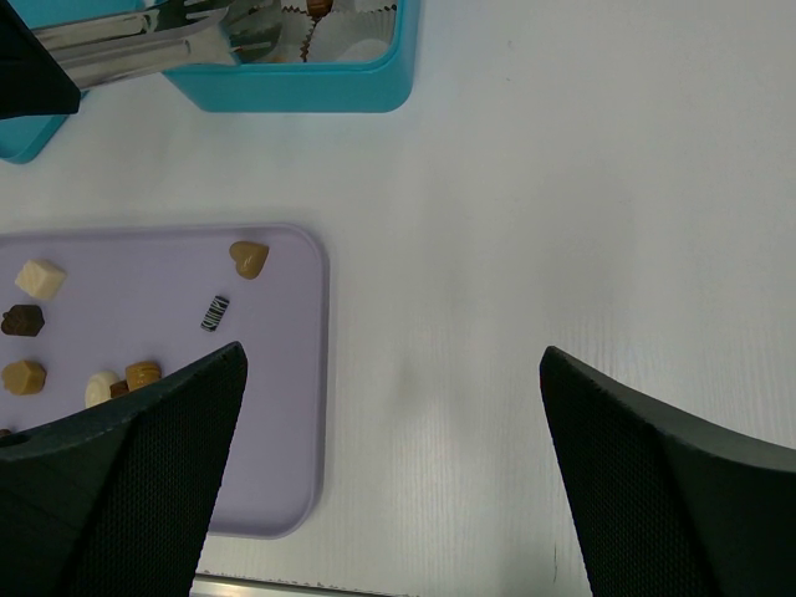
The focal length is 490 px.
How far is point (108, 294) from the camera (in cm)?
38.1
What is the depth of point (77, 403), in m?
0.373
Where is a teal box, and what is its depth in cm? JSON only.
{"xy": [377, 86], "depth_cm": 33.2}
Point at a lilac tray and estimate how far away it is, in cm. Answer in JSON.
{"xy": [131, 304], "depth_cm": 37.7}
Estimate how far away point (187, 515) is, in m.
0.110
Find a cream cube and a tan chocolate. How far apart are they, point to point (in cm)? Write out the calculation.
Cream cube: pixel (40, 279), depth ≈ 37.6 cm
Tan chocolate: pixel (23, 376), depth ≈ 36.6 cm
Difference across the image ≈ 7.4 cm
Depth difference = 37.6 - 36.6 = 1.0 cm
Distance = √(difference across the image² + depth difference²) = √(7.4² + 1.0²) = 7.5 cm
